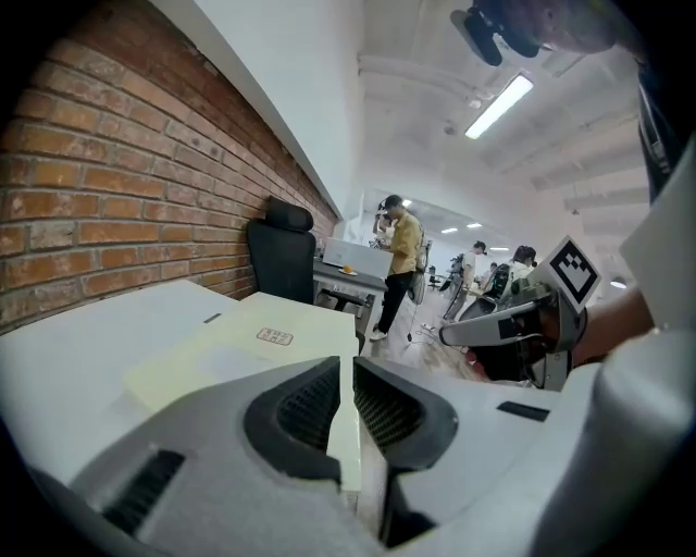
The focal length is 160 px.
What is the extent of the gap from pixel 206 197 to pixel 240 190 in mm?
190

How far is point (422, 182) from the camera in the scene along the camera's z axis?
2710 millimetres

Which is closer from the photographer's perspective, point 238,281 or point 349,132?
point 238,281

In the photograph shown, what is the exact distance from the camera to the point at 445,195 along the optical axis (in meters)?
2.71

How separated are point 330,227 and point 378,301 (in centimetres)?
178.4

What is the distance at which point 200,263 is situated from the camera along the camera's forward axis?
1.615 feet

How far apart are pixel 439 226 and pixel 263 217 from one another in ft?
17.95

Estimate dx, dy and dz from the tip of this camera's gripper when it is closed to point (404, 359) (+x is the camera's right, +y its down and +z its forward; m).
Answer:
(0.601, 0.824, 1.534)

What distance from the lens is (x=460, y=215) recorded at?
2.84 meters

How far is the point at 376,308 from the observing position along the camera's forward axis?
121.4 cm

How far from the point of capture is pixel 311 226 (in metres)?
1.04

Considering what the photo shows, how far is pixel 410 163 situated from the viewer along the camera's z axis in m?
2.65

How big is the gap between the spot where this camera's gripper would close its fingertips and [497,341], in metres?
0.13

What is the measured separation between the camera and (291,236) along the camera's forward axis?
0.95m

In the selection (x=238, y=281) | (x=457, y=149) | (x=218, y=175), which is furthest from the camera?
(x=457, y=149)

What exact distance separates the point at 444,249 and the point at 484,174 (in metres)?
3.03

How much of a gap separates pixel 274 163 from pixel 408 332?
97.52 inches

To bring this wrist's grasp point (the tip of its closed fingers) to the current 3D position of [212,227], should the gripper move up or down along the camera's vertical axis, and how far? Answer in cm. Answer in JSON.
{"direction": "up", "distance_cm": 25.0}

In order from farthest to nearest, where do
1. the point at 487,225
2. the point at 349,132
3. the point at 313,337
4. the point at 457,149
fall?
the point at 487,225 → the point at 457,149 → the point at 349,132 → the point at 313,337

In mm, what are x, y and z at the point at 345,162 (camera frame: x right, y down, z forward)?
(-34, -1397, 1727)

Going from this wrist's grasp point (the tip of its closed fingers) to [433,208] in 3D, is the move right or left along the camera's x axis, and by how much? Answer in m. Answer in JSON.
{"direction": "right", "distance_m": 1.724}

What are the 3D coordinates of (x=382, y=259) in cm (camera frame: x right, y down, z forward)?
(31.6, -18.4, 149.9)

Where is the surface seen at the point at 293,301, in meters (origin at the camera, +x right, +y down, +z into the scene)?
(-0.132, 0.054, 0.381)

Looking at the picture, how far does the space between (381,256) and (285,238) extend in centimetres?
89.4

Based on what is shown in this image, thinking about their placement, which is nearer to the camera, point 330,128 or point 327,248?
point 330,128

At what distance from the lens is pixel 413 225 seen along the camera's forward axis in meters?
1.79

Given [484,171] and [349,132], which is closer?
[349,132]
